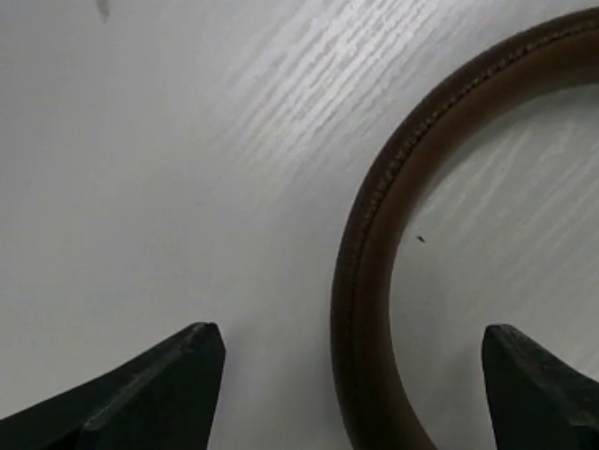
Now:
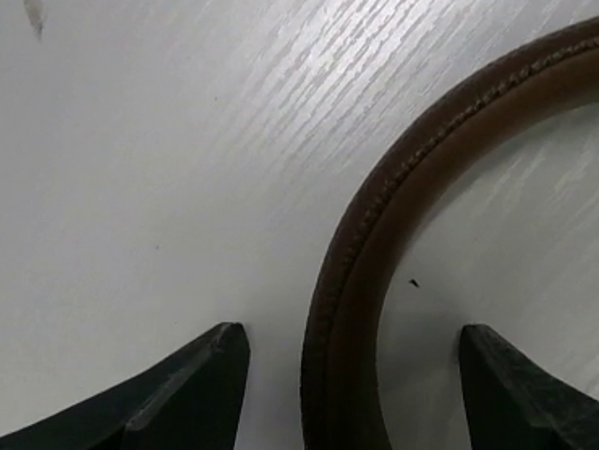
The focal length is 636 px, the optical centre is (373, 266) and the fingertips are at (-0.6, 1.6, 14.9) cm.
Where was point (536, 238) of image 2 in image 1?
[523, 204]
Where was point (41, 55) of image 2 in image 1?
[105, 38]
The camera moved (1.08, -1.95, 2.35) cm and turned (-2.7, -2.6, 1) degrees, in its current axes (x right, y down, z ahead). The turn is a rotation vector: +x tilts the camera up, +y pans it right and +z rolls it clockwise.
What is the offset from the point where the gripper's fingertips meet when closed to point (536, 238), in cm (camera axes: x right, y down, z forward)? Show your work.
In image 1: (523, 204)
Lens distortion: small
With the camera's turn undone = (523, 204) rotated by (2.7, 2.6, -1) degrees = (553, 170)
Disparity in y = 170 − 238 = -68 px
Pixels from centre = 170 − 266 = -96 px
Depth = (focal length × move down − pixels from centre × move ahead) ÷ disparity = (636 × (-1.95) − (-96) × 2.35) ÷ (-68) = (-1240.2 − (-225.6)) ÷ (-68) = -1014.6 ÷ (-68) = 14.9 cm
Right of the camera = (x − centre x) × depth ÷ focal length = (536 − 373) × 14.9 ÷ 636 = 3.8 cm
Down from the camera = (y − centre y) × depth ÷ focal length = (238 − 266) × 14.9 ÷ 636 = -0.7 cm
Offset = (right, down, depth) − fingertips = (3.8, -0.7, 14.9) − (-0.6, 1.6, 14.9) = (4.4, -2.3, 0.0) cm
Between the fingers? no
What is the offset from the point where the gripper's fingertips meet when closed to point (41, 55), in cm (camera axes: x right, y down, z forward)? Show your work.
In image 1: (105, 38)
Lens distortion: small
With the camera's turn undone = (105, 38) rotated by (2.7, 2.6, -1) degrees = (130, 13)
Disparity in x = 130 − 41 = 89 px
Pixels from centre = 130 − 373 = -243 px
Depth = (focal length × move right − pixels from centre × move ahead) ÷ disparity = (636 × 1.08 − (-243) × 2.35) ÷ 89 = (686.88 − (-571.05)) ÷ 89 = 1257.93 ÷ 89 = 14.1 cm
Right of the camera = (x − centre x) × depth ÷ focal length = (41 − 373) × 14.1 ÷ 636 = -7.4 cm
Down from the camera = (y − centre y) × depth ÷ focal length = (55 − 266) × 14.1 ÷ 636 = -4.7 cm
Offset = (right, down, depth) − fingertips = (-7.4, -4.7, 14.1) − (-0.6, 1.6, 14.9) = (-6.8, -6.3, -0.8) cm
Between the fingers? no
